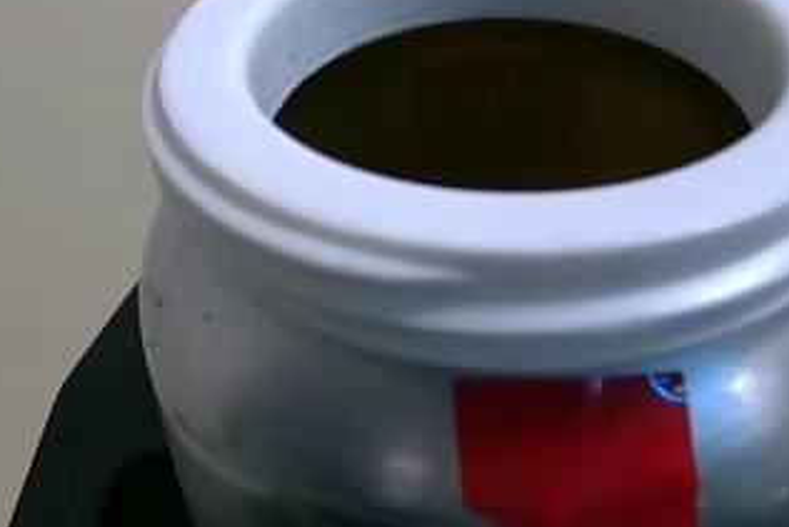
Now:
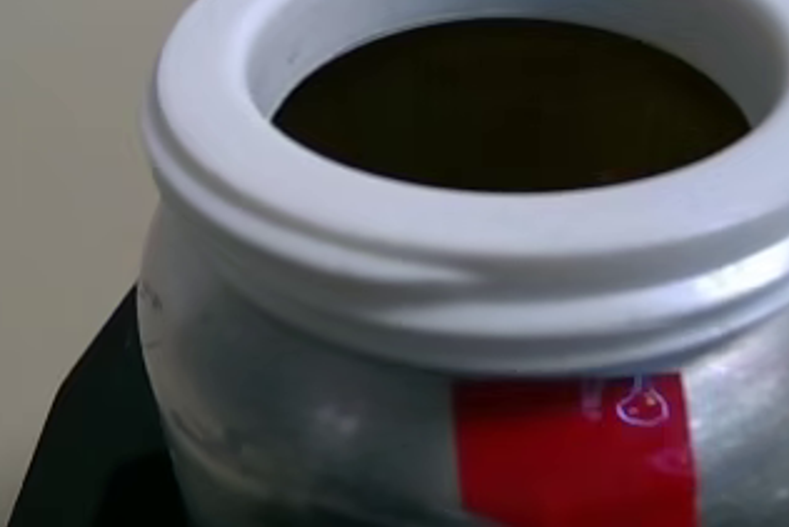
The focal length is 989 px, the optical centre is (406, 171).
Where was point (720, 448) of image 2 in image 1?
moved
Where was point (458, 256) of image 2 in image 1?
moved
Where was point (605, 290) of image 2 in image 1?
moved
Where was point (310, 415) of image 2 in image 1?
moved
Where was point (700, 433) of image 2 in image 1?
moved
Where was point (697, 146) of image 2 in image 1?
on the gripper
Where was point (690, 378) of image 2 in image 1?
moved
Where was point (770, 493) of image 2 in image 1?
on the gripper
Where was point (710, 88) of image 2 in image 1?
on the gripper
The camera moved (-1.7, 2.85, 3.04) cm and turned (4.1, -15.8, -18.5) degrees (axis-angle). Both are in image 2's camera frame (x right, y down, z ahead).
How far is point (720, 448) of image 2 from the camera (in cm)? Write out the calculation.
Same point in image 1: it moved, so can't triangulate
Estimated depth ≈ 6.6 cm
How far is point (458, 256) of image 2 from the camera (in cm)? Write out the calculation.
Same point in image 1: it moved, so can't triangulate
Estimated depth ≈ 6.3 cm
